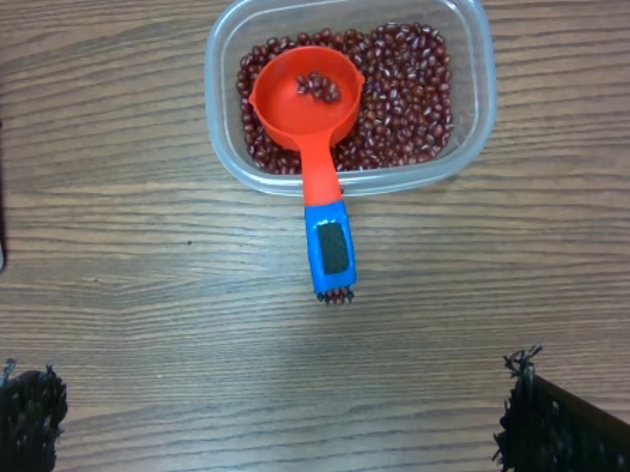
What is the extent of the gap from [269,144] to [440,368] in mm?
192

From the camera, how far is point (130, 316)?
329 millimetres

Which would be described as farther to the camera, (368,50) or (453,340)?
(453,340)

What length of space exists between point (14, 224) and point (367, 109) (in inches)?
10.71

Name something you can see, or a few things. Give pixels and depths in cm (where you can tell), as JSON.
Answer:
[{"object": "clear tub", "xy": [471, 62]}, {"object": "red scoop", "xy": [312, 104], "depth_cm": 29.6}]

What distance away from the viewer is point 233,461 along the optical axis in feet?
1.072

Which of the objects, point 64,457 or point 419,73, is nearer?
point 419,73

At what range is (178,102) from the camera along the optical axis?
32.8 cm

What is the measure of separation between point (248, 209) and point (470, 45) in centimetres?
17.4

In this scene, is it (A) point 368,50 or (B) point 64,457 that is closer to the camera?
(A) point 368,50

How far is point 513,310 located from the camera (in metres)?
0.321

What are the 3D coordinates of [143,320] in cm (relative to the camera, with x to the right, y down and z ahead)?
(-12.6, 6.2, 32.8)

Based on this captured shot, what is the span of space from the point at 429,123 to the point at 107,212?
0.769 ft

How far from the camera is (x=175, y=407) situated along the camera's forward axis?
0.328m

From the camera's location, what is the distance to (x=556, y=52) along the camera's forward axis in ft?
1.054

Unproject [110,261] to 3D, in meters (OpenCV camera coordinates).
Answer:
(-0.151, 0.019, 0.329)

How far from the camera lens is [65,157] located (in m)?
0.330

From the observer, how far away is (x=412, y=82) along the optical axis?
29.4 cm
